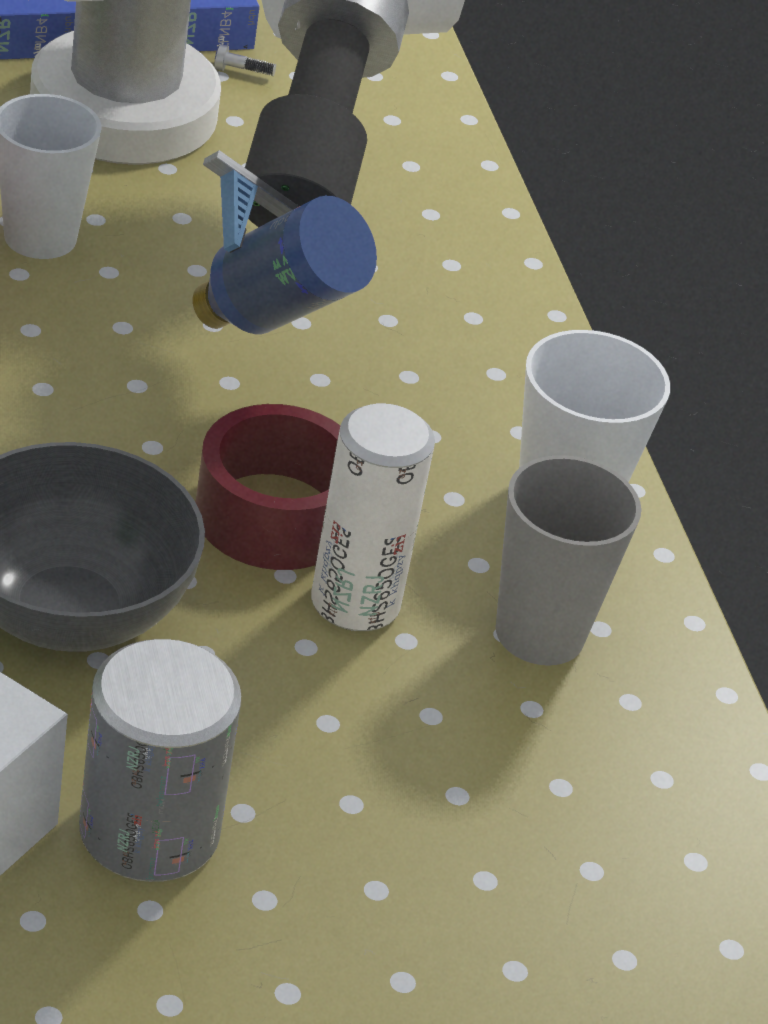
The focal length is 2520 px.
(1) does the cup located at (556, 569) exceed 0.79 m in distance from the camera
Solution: Yes.
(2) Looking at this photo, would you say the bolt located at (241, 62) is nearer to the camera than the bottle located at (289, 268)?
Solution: No.
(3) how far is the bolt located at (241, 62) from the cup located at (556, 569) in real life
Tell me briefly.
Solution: Around 0.64 m.
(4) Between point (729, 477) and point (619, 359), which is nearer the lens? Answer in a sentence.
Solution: I'd say point (619, 359).
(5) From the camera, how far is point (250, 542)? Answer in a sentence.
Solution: The depth is 1.48 m.
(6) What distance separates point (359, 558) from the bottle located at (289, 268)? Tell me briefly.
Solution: Looks like 0.18 m.
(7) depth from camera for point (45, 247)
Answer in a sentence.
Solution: It's 1.67 m away.
